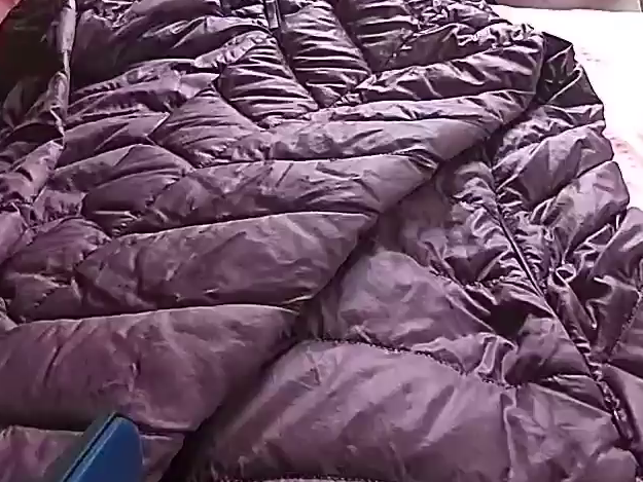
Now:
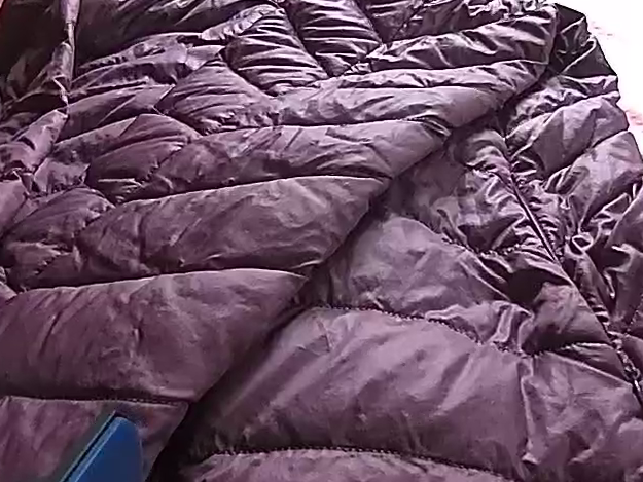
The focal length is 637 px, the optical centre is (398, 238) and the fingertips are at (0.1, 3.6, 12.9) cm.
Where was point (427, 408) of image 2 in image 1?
[413, 439]
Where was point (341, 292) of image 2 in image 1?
[330, 326]
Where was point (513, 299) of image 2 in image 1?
[498, 331]
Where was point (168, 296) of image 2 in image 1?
[165, 331]
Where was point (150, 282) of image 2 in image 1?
[147, 316]
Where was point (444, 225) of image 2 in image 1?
[431, 258]
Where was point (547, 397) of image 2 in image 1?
[529, 427]
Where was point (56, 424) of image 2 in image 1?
[58, 454]
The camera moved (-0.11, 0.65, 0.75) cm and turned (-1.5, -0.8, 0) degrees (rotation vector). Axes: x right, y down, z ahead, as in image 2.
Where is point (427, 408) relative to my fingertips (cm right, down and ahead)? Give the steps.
Same point in image 1: (413, 439)
Lens distortion: too large to triangulate
Depth by eye: about 17.2 cm
Right of the camera = (x - centre x) * depth / focal length = (427 - 398) * 17.2 / 637 = 0.8 cm
Down from the camera = (y - centre y) * depth / focal length = (408 - 238) * 17.2 / 637 = 4.6 cm
From the fingertips = (right, down, depth) - fingertips = (0.8, 4.6, 17.2) - (0.1, 3.6, 12.9) = (0.7, 1.0, 4.3) cm
Between the fingers? no
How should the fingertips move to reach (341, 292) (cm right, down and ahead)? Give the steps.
Same point in image 1: (330, 326)
Lens distortion: small
With the camera's turn undone = (330, 326) rotated by (1.5, 0.8, 0) degrees = (339, 309)
Shift in y = 309 - 292 = 17 px
Pixels from centre = 309 - 238 = 71 px
Depth = (focal length * move down - pixels from centre * move ahead) / shift = (637 * 0.65 - 71 * 0.75) / 17 = (414.05 - 53.25) / 17 = 360.8 / 17 = 21.2 cm
Right of the camera = (x - centre x) * depth / focal length = (341 - 398) * 21.2 / 637 = -1.9 cm
Down from the camera = (y - centre y) * depth / focal length = (292 - 238) * 21.2 / 637 = 1.8 cm
From the fingertips = (right, down, depth) - fingertips = (-1.9, 1.8, 21.2) - (0.1, 3.6, 12.9) = (-2.0, -1.8, 8.3) cm
Between the fingers? no
